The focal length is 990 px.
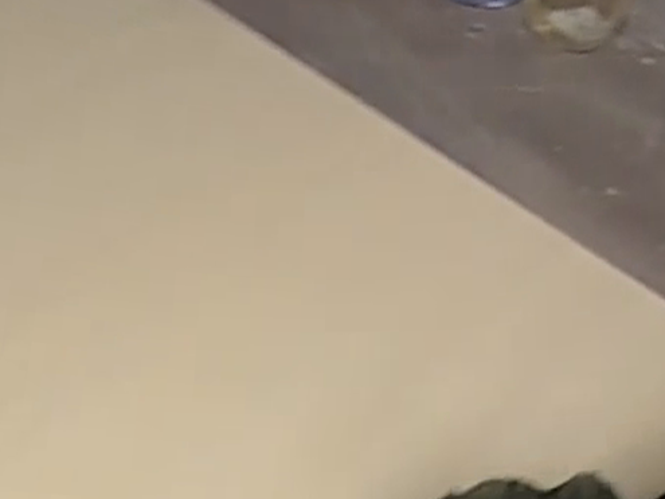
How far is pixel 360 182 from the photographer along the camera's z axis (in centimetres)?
53.6

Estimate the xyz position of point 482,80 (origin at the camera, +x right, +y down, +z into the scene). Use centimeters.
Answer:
(9.2, -10.3, 58.7)

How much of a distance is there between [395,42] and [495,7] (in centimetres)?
8.3

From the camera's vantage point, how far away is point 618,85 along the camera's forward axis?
58.5cm

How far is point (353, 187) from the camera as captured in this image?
53.7cm

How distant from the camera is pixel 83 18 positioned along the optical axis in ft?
1.96

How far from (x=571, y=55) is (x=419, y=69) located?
98 mm

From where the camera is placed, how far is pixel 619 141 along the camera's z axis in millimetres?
543

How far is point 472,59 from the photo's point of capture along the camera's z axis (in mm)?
603

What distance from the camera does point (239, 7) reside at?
63.0 cm

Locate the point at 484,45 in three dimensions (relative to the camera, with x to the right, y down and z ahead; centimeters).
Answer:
(9.7, -13.0, 61.2)

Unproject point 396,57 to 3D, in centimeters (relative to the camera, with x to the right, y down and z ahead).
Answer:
(4.0, -11.9, 60.3)

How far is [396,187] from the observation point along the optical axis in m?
0.53

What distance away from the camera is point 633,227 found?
19.66 inches
